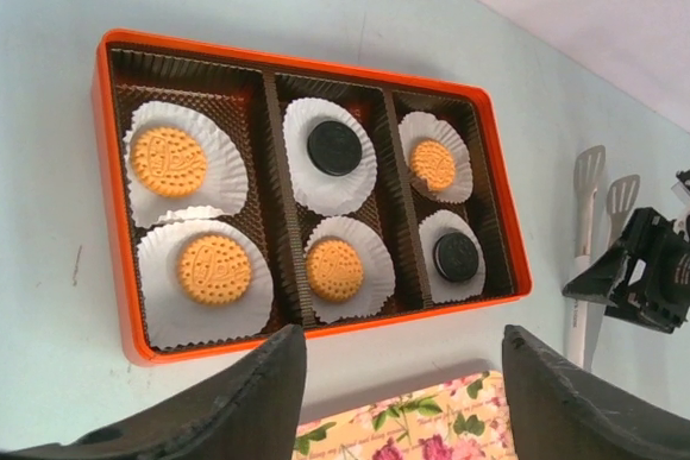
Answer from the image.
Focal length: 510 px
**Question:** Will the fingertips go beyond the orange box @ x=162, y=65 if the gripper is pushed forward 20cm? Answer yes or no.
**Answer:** No.

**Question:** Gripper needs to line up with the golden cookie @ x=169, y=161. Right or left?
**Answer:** Left.

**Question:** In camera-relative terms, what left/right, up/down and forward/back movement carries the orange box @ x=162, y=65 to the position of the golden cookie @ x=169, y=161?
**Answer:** Right 0.1cm, then down 6.1cm, then forward 0.9cm.

